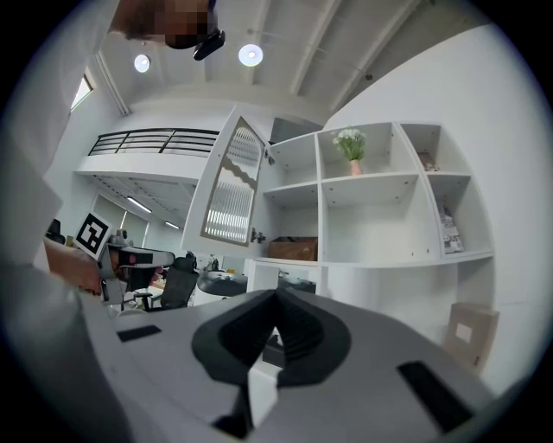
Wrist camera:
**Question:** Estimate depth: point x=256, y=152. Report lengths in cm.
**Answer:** 58.5 centimeters

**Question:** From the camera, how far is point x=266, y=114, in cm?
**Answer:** 297.8 centimeters

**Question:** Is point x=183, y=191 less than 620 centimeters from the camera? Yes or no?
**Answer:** Yes

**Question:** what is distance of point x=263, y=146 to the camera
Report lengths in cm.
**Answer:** 64.0 centimeters

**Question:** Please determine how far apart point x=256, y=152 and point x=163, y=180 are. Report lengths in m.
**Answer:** 2.470 meters

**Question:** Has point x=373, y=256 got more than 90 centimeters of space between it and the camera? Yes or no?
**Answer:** No

